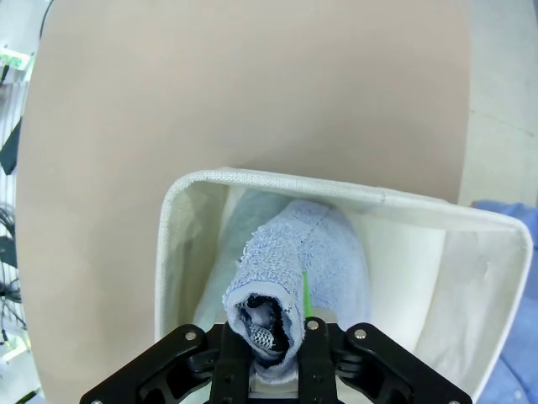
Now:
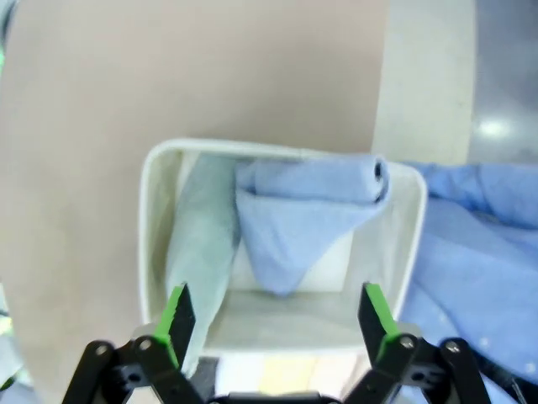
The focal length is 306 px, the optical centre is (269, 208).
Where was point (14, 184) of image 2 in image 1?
[39, 204]
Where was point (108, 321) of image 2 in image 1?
hidden
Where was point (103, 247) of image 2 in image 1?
[131, 286]
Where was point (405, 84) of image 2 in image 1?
[476, 112]
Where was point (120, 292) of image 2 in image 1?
[148, 337]
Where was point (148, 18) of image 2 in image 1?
[191, 22]
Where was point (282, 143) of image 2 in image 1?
[353, 179]
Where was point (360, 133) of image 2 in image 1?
[446, 169]
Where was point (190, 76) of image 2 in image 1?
[240, 90]
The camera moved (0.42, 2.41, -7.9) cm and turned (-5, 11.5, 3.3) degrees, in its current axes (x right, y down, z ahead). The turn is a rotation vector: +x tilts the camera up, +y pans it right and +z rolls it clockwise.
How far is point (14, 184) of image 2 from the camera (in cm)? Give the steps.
Same point in image 1: (39, 204)
Lens distortion: too large to triangulate
Depth by eye ~ 35.1 cm
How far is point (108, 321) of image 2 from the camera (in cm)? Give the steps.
Same point in image 1: hidden, so can't triangulate
Depth by eye ~ 41.8 cm
